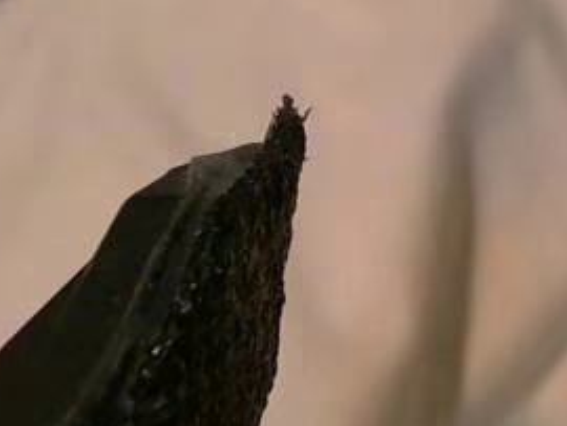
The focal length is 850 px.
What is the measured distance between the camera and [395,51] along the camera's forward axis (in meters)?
0.197

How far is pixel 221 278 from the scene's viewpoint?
0.268 ft

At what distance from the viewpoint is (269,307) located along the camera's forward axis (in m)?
0.100

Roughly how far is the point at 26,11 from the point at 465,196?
169mm

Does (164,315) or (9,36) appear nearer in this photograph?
(164,315)

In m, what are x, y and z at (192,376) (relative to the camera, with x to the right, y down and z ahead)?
(-0.007, 0.013, 0.076)

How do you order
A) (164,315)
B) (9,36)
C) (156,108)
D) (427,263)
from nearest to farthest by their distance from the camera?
(164,315)
(427,263)
(156,108)
(9,36)

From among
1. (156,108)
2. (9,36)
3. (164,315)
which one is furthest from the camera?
(9,36)

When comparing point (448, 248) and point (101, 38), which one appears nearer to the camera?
point (448, 248)

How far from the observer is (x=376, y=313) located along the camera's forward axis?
0.530ft

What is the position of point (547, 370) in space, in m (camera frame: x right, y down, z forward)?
(0.053, 0.032, 0.171)

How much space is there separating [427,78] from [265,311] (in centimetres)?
10.7

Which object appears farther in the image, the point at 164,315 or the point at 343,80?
the point at 343,80

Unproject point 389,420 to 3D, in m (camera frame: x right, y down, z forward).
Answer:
(0.019, 0.036, 0.153)

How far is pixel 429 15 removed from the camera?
20.2 cm

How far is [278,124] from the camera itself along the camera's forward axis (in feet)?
0.362

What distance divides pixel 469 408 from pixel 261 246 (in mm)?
83

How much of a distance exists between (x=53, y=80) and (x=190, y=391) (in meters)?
0.178

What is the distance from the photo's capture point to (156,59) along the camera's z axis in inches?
8.86

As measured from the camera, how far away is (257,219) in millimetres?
93

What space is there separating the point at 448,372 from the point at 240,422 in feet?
0.267

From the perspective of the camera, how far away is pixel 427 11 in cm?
20.3

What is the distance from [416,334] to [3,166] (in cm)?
11.2
